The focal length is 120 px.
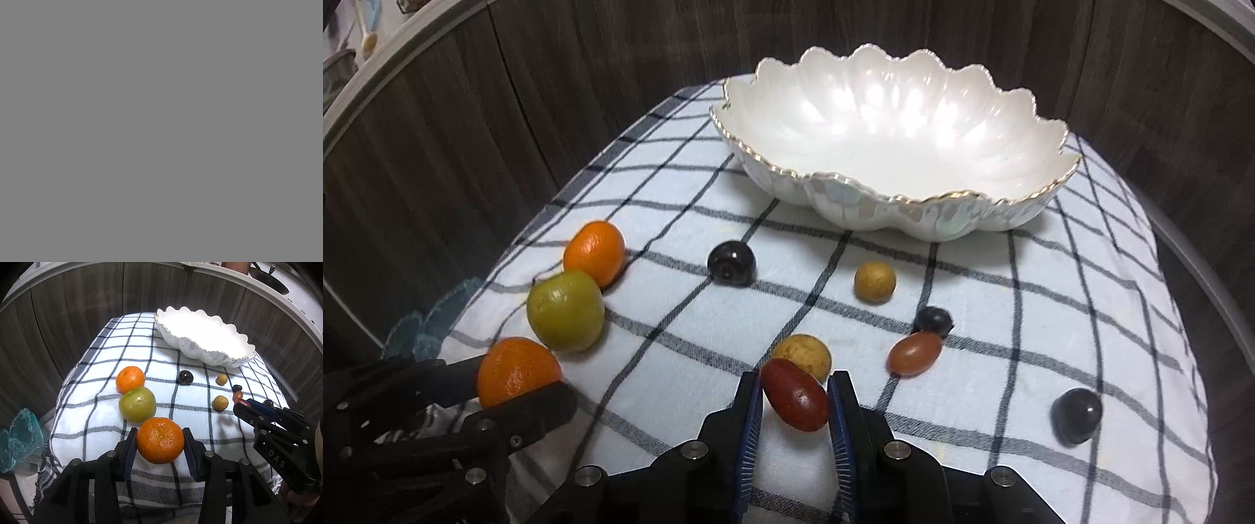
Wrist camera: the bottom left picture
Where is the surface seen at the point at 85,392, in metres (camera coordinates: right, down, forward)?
(-0.126, -0.011, 0.181)

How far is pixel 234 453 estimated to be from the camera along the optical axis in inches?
6.00

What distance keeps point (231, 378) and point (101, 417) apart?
0.28 metres

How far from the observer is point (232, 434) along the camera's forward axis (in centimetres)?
17.0

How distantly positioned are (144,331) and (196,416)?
10.98 inches

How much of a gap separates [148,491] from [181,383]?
176 millimetres

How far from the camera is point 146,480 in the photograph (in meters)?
0.12

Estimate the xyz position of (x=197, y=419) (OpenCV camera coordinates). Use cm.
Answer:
(5.8, 3.0, 18.2)

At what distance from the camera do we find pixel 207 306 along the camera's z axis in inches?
21.76

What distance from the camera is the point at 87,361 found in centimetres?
22.4

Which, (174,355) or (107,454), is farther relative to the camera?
(174,355)

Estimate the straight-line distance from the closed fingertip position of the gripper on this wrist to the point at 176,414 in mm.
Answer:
58

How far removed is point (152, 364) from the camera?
24.0 centimetres

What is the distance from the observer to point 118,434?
0.15 metres

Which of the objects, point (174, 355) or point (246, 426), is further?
point (174, 355)

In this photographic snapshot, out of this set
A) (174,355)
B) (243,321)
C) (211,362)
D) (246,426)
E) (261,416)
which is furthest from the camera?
(243,321)

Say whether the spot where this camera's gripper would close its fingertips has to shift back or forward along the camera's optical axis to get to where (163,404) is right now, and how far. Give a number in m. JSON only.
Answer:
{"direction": "forward", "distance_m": 0.059}

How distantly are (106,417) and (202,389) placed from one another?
0.17m

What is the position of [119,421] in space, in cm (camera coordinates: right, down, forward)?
(-5.6, 3.1, 16.4)

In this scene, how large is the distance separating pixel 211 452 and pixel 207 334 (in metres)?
0.40

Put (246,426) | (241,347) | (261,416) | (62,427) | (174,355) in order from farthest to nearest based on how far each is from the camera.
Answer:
(241,347) → (174,355) → (246,426) → (62,427) → (261,416)

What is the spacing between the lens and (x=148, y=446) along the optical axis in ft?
0.30

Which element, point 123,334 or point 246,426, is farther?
point 123,334

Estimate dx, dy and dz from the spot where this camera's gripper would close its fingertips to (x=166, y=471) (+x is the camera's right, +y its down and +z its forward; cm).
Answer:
(0.8, 5.4, 0.2)

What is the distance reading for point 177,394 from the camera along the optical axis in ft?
0.67

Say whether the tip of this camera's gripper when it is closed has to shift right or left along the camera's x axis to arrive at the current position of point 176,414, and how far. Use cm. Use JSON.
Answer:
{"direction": "right", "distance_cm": 2.6}
